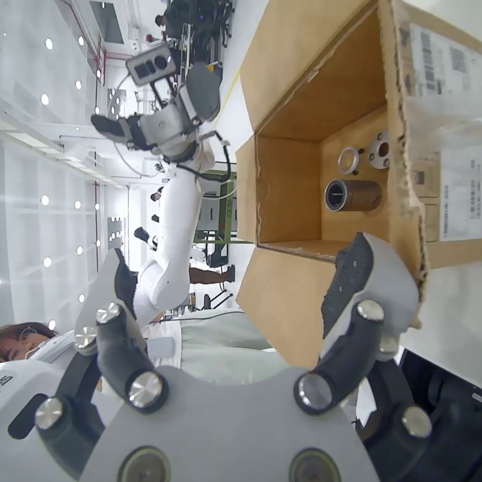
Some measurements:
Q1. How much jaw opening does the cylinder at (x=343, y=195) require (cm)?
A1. 4.8 centimetres

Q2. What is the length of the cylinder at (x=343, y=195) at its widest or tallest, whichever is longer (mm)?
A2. 87 millimetres

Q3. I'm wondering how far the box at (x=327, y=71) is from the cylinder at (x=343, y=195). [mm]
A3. 168 millimetres

